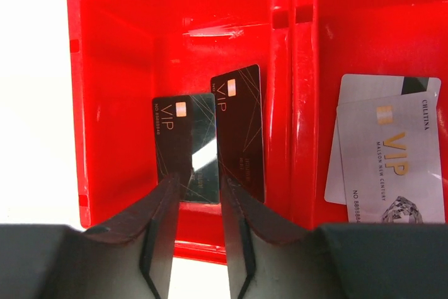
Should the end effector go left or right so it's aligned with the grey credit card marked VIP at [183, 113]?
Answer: left
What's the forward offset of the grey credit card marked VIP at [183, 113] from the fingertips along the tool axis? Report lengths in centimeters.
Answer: 7.8 centimeters
